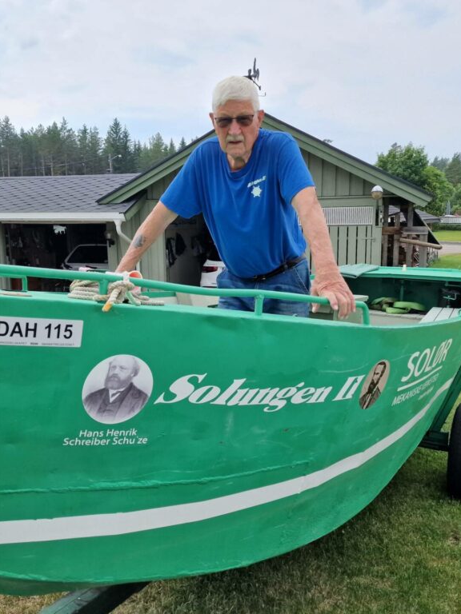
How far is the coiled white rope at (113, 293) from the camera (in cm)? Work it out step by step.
Endpoints: (68, 294), (164, 304)
True span ≈ 32.6 cm
Apparent span = √((164 - 68)² + (304 - 294)²) = 97 px
Focal length ≈ 540 px
Distance from the camera = focal length · true span / apparent span = 540 · 32.6 / 97 = 181.5 cm
